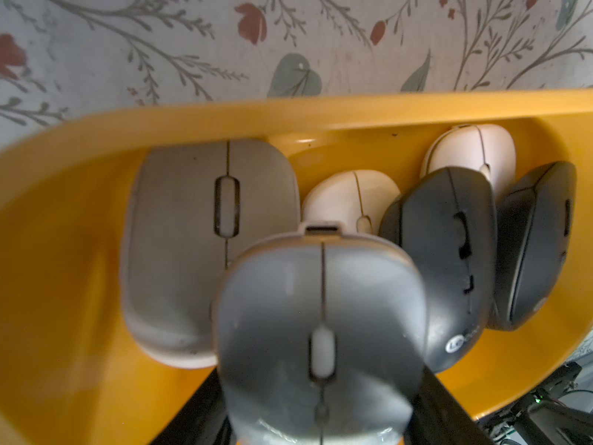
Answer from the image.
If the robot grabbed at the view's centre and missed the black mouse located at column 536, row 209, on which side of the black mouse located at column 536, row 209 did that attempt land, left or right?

left

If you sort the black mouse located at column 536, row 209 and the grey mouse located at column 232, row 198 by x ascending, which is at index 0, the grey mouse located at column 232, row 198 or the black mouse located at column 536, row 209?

the grey mouse

